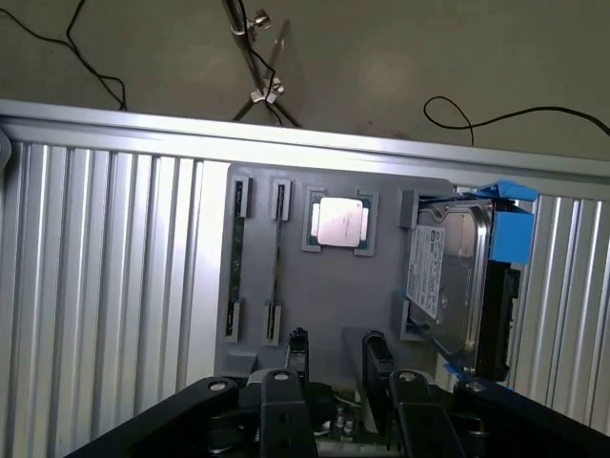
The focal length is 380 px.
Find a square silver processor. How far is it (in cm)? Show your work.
Pixel: (339, 219)
Endpoints: (312, 220), (366, 224)
Size in pixels = √((366 − 312)² + (224 − 220)²) = 54 px
Real size ≈ 4.8 cm
Depth = focal length × real size / size in pixels = 380 × 4.8 / 54 = 33.8 cm
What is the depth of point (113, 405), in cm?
35.3
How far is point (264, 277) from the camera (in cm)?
34.3
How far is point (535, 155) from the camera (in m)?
0.347
